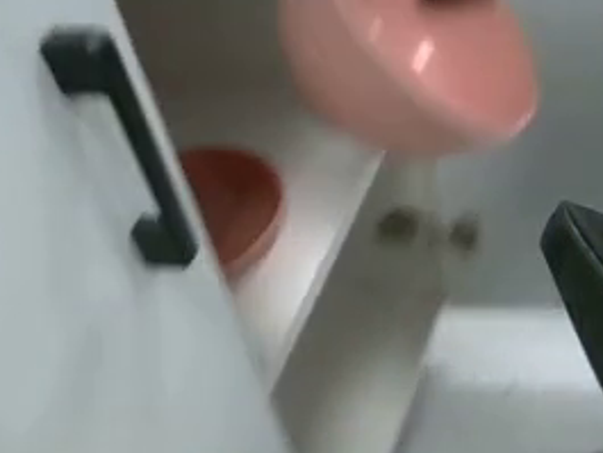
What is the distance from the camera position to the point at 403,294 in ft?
2.792

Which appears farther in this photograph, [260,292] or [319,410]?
[319,410]

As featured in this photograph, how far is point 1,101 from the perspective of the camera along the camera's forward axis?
203 mm

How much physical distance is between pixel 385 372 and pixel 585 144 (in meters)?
0.294

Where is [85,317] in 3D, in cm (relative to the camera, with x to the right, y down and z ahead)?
(-7.2, 3.0, 24.0)

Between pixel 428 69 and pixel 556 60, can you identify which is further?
pixel 556 60

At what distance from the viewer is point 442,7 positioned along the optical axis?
48.6 cm

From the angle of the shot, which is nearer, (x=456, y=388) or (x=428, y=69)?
(x=428, y=69)

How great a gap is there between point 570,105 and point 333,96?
0.345 meters

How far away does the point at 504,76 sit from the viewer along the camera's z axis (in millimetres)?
473

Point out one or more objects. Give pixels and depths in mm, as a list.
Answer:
- pink bowl (403,17): 488 mm

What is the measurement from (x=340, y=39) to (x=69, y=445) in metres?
0.245

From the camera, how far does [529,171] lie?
728 millimetres

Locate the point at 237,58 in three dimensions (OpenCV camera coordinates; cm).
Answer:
(-6.3, -16.1, 72.8)

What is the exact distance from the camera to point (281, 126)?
26.44 inches

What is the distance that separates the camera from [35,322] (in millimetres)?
218

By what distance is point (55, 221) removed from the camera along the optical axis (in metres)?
0.226

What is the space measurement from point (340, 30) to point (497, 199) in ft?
1.348
